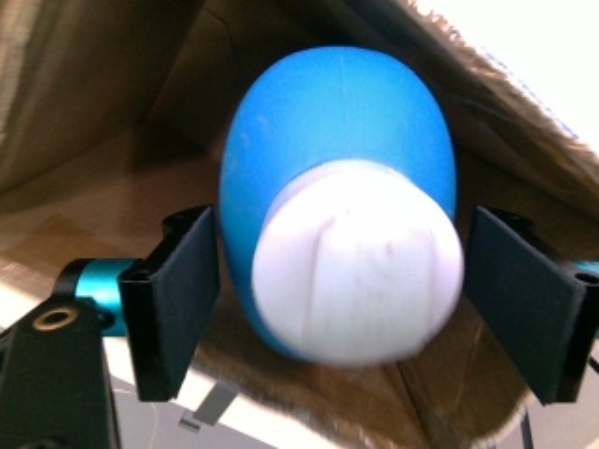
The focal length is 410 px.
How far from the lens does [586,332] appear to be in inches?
2.75

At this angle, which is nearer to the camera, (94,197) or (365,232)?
(365,232)

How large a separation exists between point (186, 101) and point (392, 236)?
202mm

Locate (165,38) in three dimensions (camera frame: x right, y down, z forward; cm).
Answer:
(-5.9, -8.2, 18.0)

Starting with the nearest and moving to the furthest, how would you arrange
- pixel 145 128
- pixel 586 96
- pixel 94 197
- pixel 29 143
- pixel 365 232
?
pixel 365 232
pixel 29 143
pixel 94 197
pixel 145 128
pixel 586 96

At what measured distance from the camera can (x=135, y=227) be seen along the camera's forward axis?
13.7 centimetres

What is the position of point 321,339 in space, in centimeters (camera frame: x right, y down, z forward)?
(0.4, 2.1, 7.4)

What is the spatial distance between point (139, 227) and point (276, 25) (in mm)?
144

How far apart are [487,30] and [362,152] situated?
198mm

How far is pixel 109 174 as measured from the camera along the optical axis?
155 mm

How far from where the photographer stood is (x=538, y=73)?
240 millimetres

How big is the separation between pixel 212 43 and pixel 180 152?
6.4 cm

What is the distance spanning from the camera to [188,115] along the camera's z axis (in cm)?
24.0

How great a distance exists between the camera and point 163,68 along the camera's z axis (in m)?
0.21

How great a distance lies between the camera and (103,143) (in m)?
0.17

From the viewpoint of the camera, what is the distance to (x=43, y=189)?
12.3cm

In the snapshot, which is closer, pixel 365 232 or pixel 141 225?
pixel 365 232
